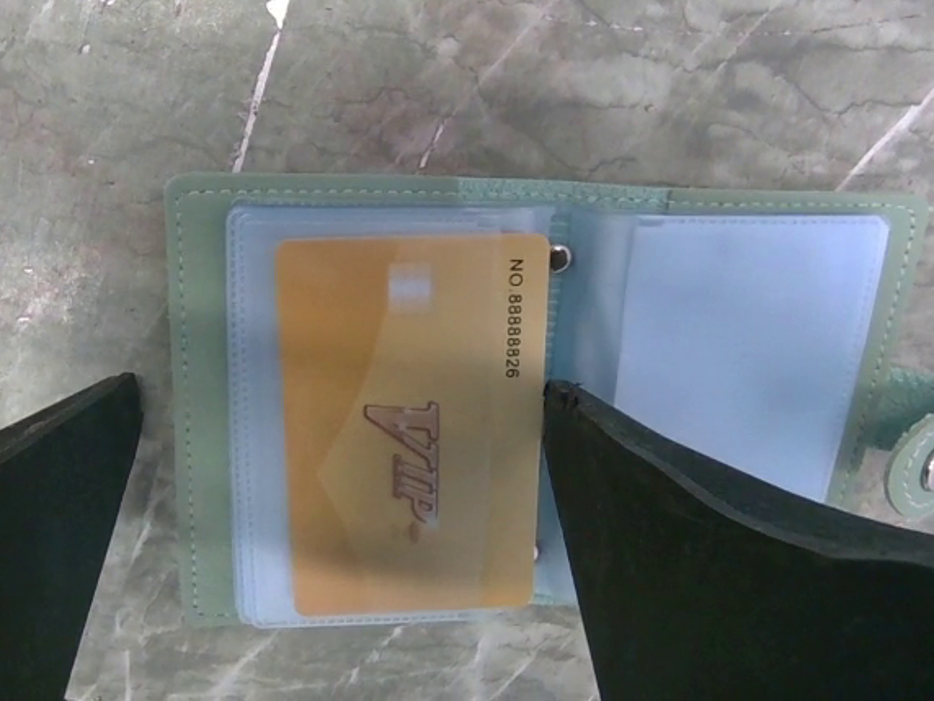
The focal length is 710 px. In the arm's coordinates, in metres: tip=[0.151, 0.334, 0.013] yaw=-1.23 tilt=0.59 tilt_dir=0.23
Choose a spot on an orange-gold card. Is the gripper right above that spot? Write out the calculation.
Orange-gold card: at (409, 312)
Where the gripper would land: (335, 394)
Offset right in the picture ≈ 0.014 m
Offset up in the picture ≈ 0.019 m
Picture right, in the arm's axes = (cos(yaw), sin(yaw)) = (cos(-1.23), sin(-1.23)) = (0.334, -0.942)
Picture up, in the arm's axes = (-sin(yaw), cos(yaw)) = (0.942, 0.334)
Move = offset right * picture right + offset up * picture up = 0.014 * (0.334, -0.942) + 0.019 * (0.942, 0.334) = (0.023, -0.007) m
New position = tip + move = (0.151, 0.334) + (0.023, -0.007) = (0.174, 0.327) m
Length of the move = sqrt(0.023^2 + (-0.007)^2) = 0.024 m
Lined up (within 0.02 m)? 0.024 >= 0.02, so no
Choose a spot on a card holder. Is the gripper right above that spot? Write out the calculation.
Card holder: at (727, 299)
Where the gripper would land: (335, 394)
Offset right in the picture ≈ 0.083 m
Offset up in the picture ≈ 0.019 m
Picture right, in the arm's axes = (cos(yaw), sin(yaw)) = (cos(-1.23), sin(-1.23)) = (0.334, -0.942)
Picture up, in the arm's axes = (-sin(yaw), cos(yaw)) = (0.942, 0.334)
Move = offset right * picture right + offset up * picture up = 0.083 * (0.334, -0.942) + 0.019 * (0.942, 0.334) = (0.046, -0.072) m
New position = tip + move = (0.151, 0.334) + (0.046, -0.072) = (0.197, 0.262) m
Length of the move = sqrt(0.046^2 + (-0.072)^2) = 0.085 m
Lined up (within 0.02 m)? 0.085 >= 0.02, so no
